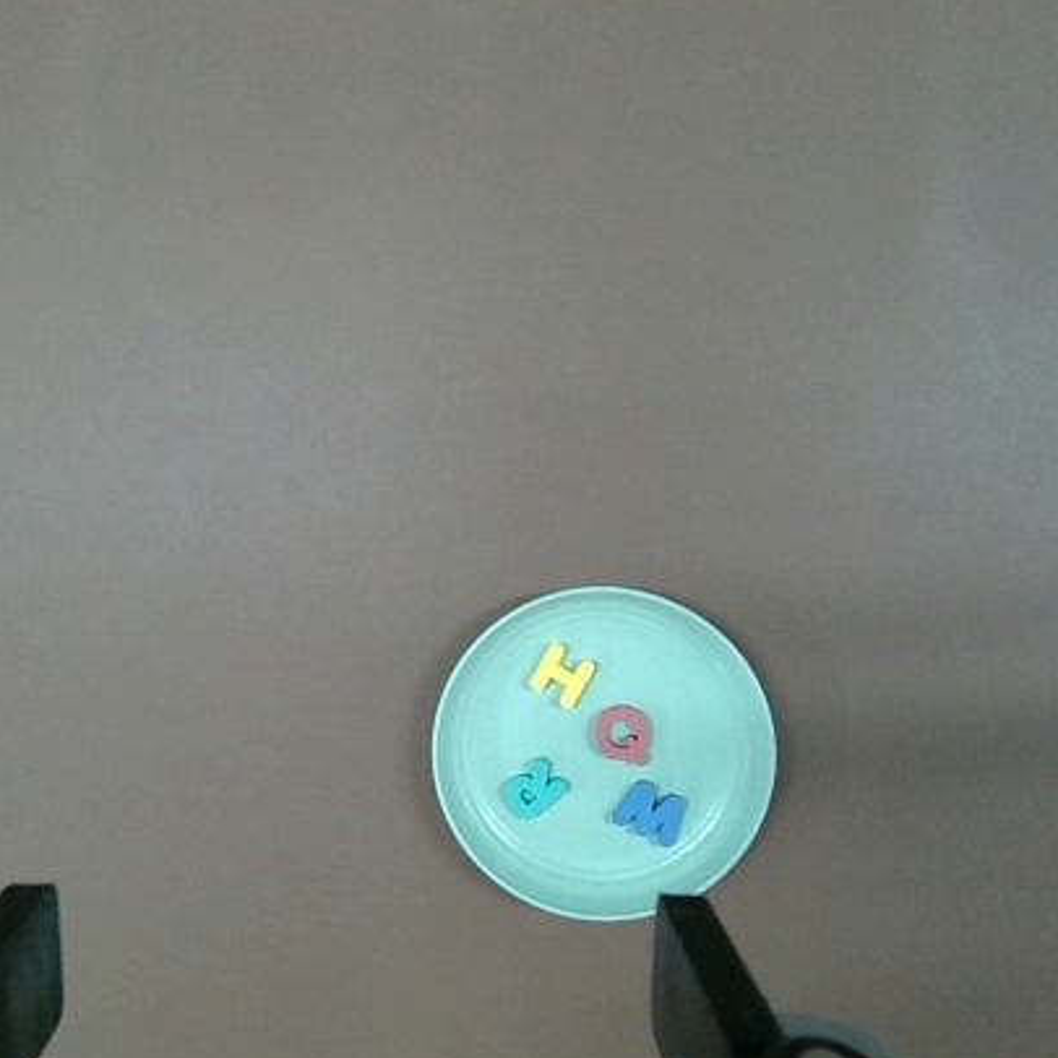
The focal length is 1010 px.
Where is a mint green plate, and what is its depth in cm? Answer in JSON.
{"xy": [551, 840], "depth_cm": 61.8}
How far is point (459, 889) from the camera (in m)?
0.631
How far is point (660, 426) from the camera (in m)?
0.604
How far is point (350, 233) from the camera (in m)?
0.616
